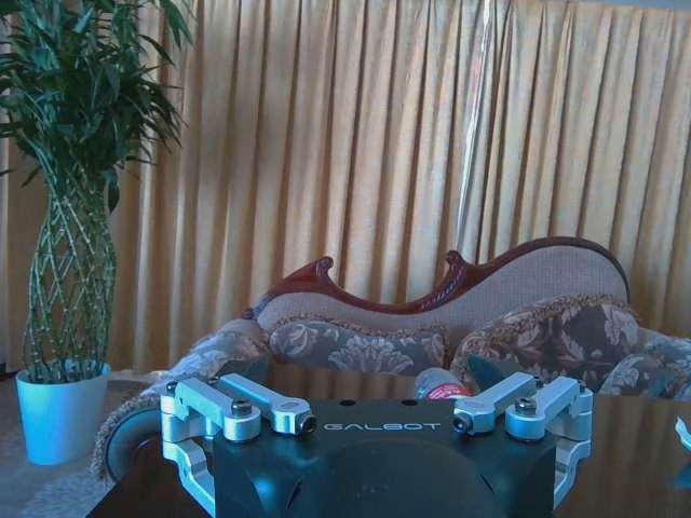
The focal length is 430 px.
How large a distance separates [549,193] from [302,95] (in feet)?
4.861

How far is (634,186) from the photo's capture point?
2.394 meters

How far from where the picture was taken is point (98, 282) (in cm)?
177.0

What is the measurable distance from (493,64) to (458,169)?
0.606 metres

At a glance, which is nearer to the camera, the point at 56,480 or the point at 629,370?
the point at 629,370

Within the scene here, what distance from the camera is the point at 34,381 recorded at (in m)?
1.677

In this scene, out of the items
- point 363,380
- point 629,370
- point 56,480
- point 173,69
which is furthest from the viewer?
point 173,69

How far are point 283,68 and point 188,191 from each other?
0.852 m

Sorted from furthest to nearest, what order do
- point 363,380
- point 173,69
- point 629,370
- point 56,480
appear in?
point 173,69 → point 56,480 → point 629,370 → point 363,380

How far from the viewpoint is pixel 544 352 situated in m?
1.595

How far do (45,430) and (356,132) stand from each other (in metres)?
1.974

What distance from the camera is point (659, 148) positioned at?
2398mm

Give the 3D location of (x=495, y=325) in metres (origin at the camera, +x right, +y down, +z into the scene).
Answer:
(0.579, 0.240, 1.665)

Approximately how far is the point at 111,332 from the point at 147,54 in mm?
1508

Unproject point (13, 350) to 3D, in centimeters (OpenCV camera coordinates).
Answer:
(-189.0, 48.8, 239.0)

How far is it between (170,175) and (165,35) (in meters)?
0.743

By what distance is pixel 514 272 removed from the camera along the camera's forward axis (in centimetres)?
185.8

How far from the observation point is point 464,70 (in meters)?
2.304

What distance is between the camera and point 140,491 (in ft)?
1.201

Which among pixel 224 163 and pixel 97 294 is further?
pixel 224 163

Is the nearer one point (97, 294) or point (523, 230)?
point (97, 294)

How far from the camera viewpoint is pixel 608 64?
2.345m

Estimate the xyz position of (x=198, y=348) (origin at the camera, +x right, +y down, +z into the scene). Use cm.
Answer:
(-51.0, 28.7, 145.3)
